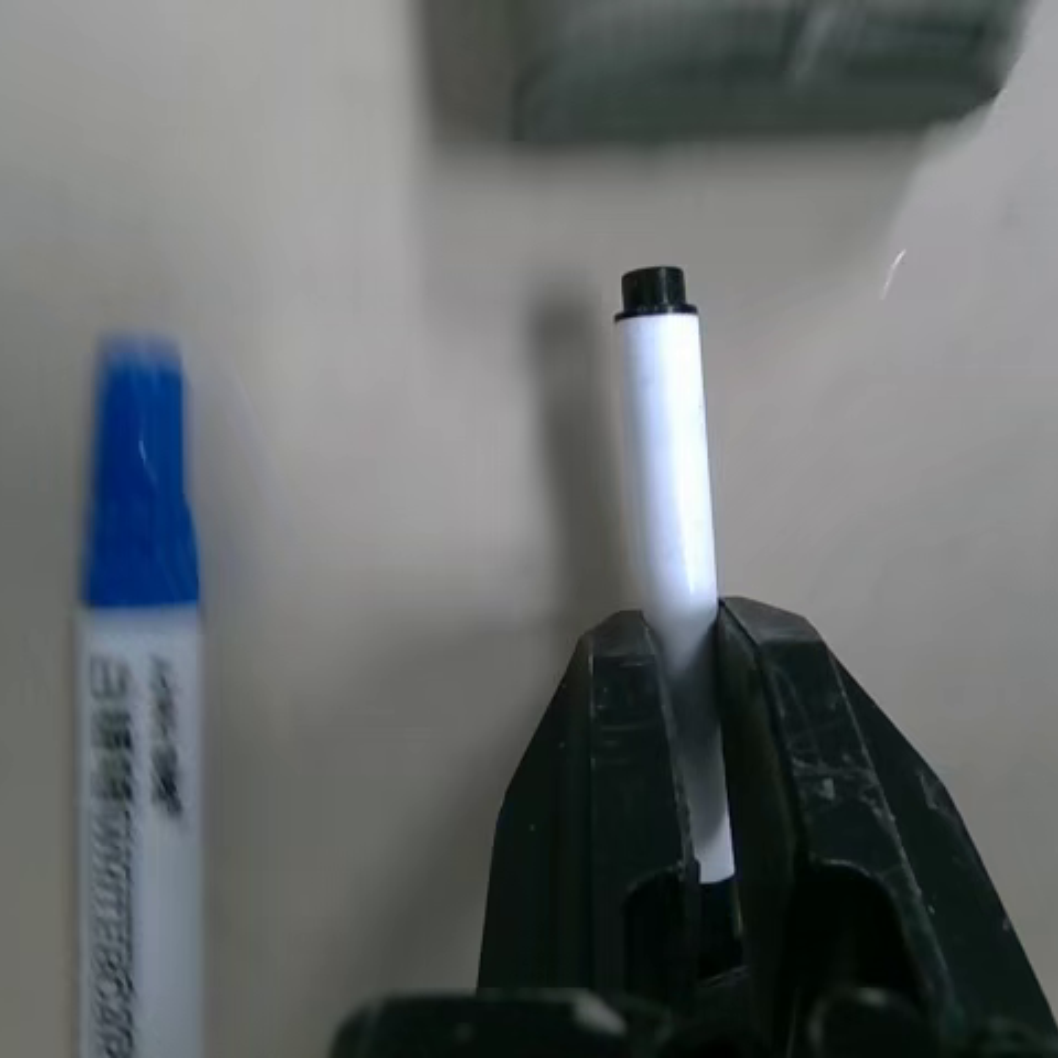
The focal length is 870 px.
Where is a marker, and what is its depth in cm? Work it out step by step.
Position in the image: (139, 627)
Edge pixels: (78, 696), (199, 696)
Apparent span = 199 - 78 = 121 px
Actual span ≈ 1.4 cm
Depth = focal length * actual span / apparent span = 870 * 1.4 / 121 = 10.1 cm
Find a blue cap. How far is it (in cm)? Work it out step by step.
Position in the image: (139, 545)
Edge pixels: (141, 336), (141, 607)
Apparent span = 607 - 336 = 271 px
Actual span ≈ 3.3 cm
Depth = focal length * actual span / apparent span = 870 * 3.3 / 271 = 10.6 cm
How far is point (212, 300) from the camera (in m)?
0.107
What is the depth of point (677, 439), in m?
0.094
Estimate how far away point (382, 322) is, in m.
0.109
